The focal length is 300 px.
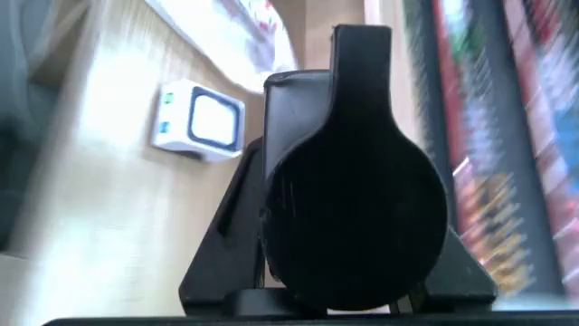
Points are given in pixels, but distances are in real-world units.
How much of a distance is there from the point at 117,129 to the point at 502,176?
670 mm

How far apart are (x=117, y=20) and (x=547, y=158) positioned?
740 millimetres

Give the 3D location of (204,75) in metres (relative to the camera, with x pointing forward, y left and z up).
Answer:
(0.519, 0.149, 0.154)

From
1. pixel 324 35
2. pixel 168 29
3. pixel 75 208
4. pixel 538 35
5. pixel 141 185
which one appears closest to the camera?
pixel 75 208

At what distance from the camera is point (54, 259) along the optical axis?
0.31 metres

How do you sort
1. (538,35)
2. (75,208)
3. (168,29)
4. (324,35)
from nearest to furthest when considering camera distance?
(75,208), (168,29), (538,35), (324,35)

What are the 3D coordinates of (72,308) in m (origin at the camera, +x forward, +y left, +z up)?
(0.317, 0.235, -0.159)

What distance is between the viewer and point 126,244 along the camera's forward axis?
0.37 metres

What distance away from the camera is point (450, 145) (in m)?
0.63

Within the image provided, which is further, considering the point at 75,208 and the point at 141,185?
the point at 141,185

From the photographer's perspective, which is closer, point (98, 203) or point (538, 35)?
point (98, 203)

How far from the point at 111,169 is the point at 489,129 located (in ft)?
2.21

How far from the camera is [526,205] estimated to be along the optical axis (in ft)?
1.75

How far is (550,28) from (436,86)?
0.21 m

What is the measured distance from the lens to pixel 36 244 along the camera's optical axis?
0.985 ft

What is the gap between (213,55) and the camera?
497 millimetres

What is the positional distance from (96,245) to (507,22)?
846 mm

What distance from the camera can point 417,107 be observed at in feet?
2.23

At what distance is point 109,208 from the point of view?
363mm

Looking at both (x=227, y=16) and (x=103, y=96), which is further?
(x=227, y=16)

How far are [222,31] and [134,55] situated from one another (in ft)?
0.67

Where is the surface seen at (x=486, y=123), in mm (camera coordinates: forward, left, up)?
(600, -406, 80)

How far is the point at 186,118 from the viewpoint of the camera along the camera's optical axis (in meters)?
0.41
